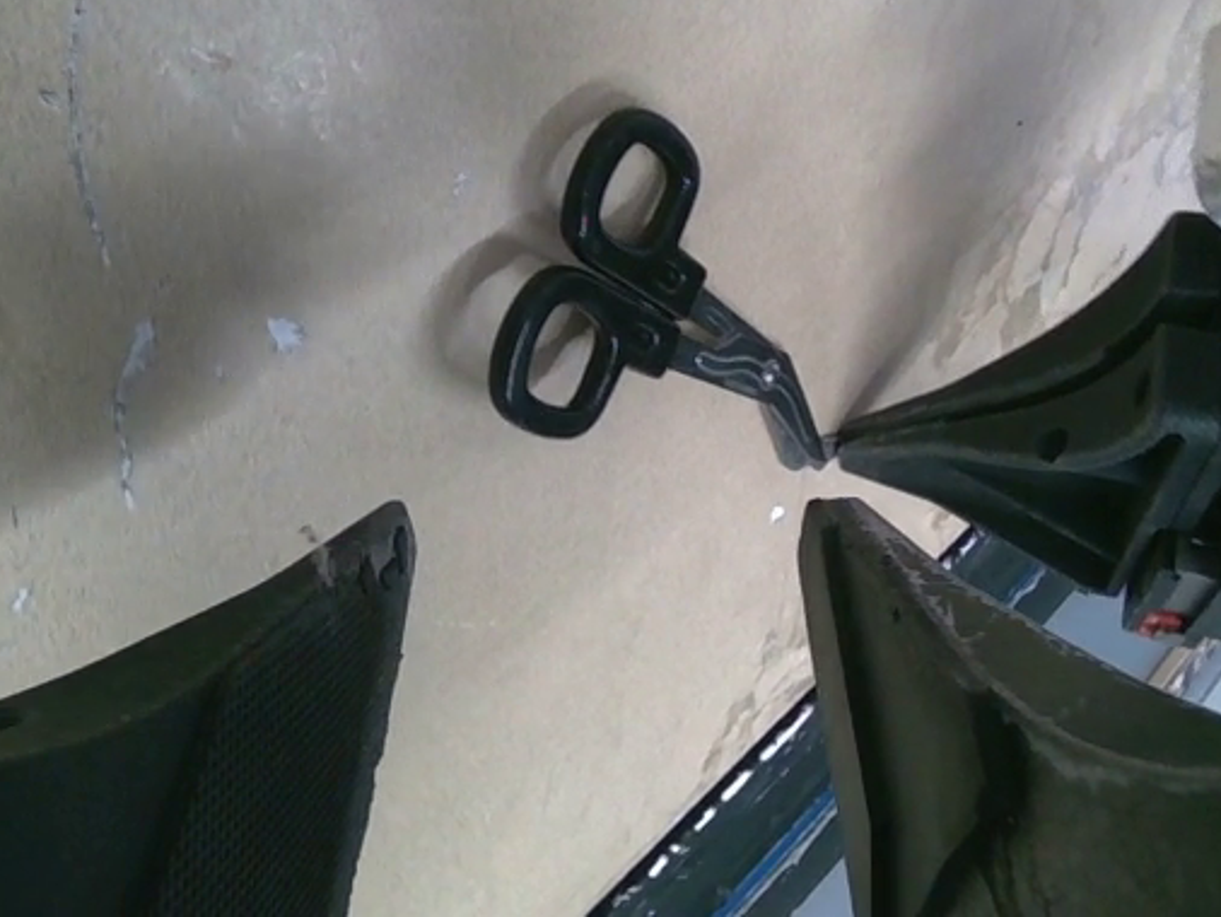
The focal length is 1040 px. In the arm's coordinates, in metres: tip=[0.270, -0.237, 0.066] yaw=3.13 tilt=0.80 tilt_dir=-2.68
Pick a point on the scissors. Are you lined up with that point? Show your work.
Scissors: pixel (662, 324)
Where the gripper would land if lowered straight down: (418, 373)
Offset right in the picture ≈ 0.049 m
Offset up in the picture ≈ -0.003 m
Picture right, in the arm's axes = (cos(yaw), sin(yaw)) = (cos(3.13), sin(3.13)) = (-1.000, 0.012)
Picture up, in the arm's axes = (-sin(yaw), cos(yaw)) = (-0.012, -1.000)
Move = offset right × picture right + offset up × picture up = 0.049 × (-1.000, 0.012) + (-0.003) × (-0.012, -1.000) = (-0.049, 0.004) m
Target = tip + move = (0.270, -0.237) + (-0.049, 0.004) = (0.221, -0.233) m
Distance to move = √((-0.049)² + 0.004²) = 0.049 m
Lined up (within 0.02 m)? 0.049 ≥ 0.02, so no
